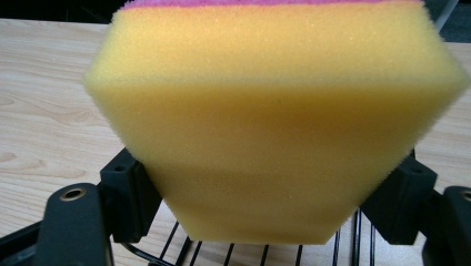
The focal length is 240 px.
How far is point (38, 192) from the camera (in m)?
0.206
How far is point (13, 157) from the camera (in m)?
0.233
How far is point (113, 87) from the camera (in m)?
0.040
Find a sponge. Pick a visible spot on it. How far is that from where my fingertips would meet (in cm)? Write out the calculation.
Where the fingertips would meet: pixel (254, 146), depth ≈ 11.2 cm
Sponge: pixel (270, 100), depth ≈ 4.0 cm
Forward = object depth - fingertip depth = 4.0 - 11.2 = -7.2 cm
Right of the fingertips ≈ -0.3 cm
Down from the fingertips ≈ -1.2 cm
Distance = sqrt(forward^2 + right^2 + down^2) = sqrt((-7.2)^2 + (-0.3)^2 + (-1.2)^2) = 7.3 cm
